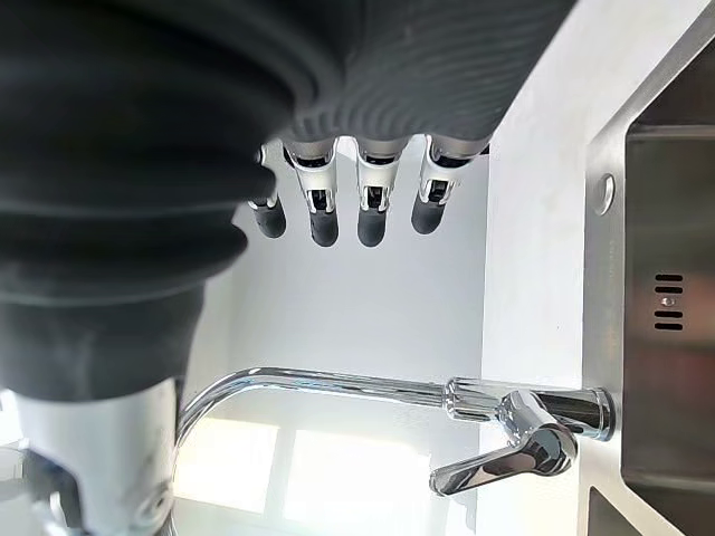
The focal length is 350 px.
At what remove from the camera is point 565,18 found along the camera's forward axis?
6.3 centimetres

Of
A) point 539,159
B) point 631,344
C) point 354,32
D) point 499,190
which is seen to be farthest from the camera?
point 499,190

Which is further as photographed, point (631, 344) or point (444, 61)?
point (631, 344)

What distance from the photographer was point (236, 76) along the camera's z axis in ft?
0.171

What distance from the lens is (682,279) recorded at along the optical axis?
300mm

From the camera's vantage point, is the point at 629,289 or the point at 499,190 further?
the point at 499,190

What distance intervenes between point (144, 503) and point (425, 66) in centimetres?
9.8

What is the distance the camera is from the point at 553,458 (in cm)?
27.4

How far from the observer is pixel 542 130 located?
54.7 cm

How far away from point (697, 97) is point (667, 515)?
29.4cm

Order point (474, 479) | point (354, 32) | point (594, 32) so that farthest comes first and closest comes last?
point (594, 32) → point (474, 479) → point (354, 32)

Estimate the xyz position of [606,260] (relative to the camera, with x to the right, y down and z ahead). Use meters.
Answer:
(0.254, -0.023, 0.339)

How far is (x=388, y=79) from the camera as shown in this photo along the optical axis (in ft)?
0.229

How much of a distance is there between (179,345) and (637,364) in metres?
0.382

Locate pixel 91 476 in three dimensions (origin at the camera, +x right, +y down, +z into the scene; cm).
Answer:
(-4.3, 3.3, 6.1)

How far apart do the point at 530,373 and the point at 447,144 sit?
0.554m

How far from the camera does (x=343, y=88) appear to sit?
71 millimetres

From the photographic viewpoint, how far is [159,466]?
2.63 inches

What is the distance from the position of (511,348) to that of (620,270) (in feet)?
1.323

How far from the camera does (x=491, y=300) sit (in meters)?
0.881

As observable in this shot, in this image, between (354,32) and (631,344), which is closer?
(354,32)

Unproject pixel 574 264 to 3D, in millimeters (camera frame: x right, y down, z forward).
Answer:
(275, -25, 416)

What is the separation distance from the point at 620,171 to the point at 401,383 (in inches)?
10.97
